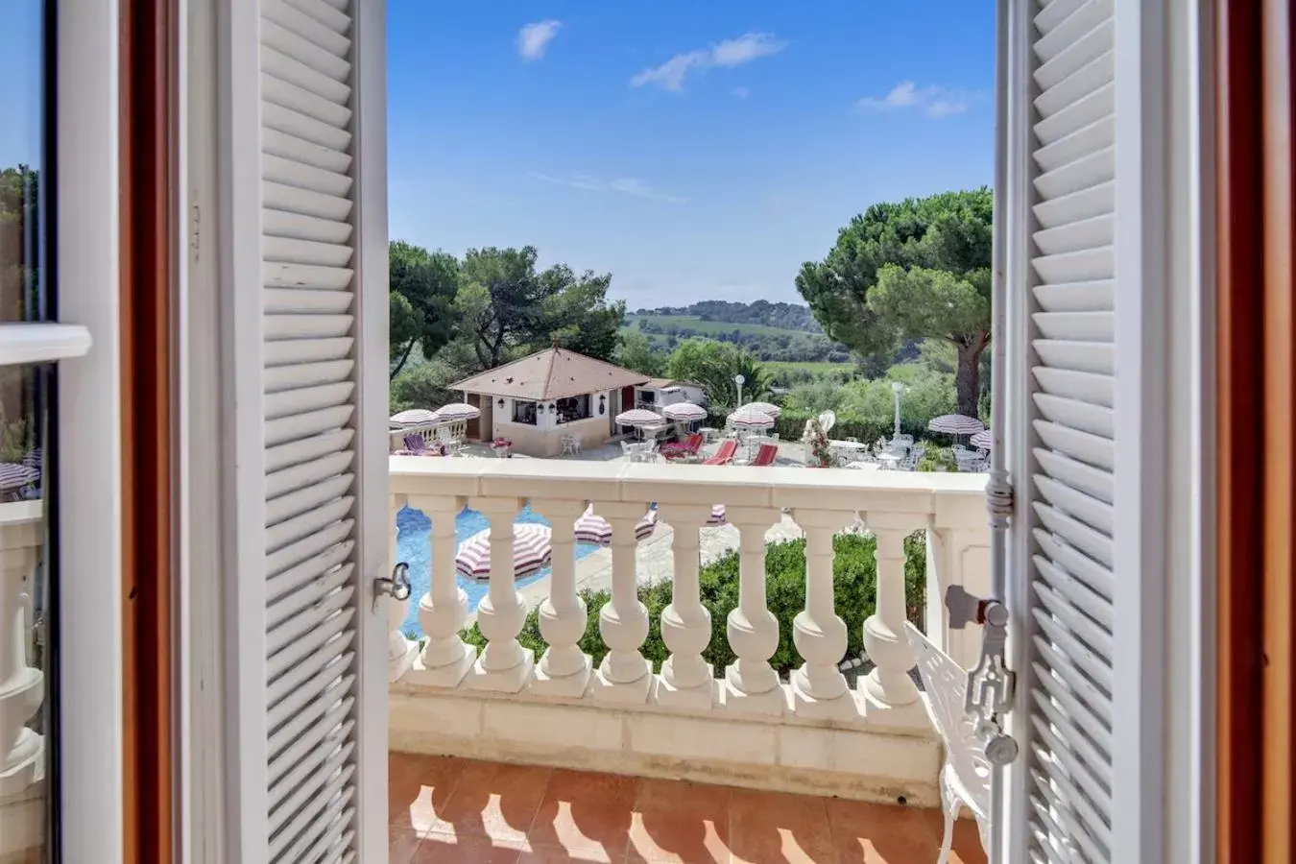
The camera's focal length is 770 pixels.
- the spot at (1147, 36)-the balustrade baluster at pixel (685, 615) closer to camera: The spot at (1147, 36)
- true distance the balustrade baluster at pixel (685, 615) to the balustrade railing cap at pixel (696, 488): 1.5 feet
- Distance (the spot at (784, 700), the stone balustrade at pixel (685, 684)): 1.0 feet
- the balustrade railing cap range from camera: 7.6 feet
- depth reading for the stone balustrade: 8.1 feet
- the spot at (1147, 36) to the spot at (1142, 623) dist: 2.9 feet
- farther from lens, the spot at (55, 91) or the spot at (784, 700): The spot at (784, 700)
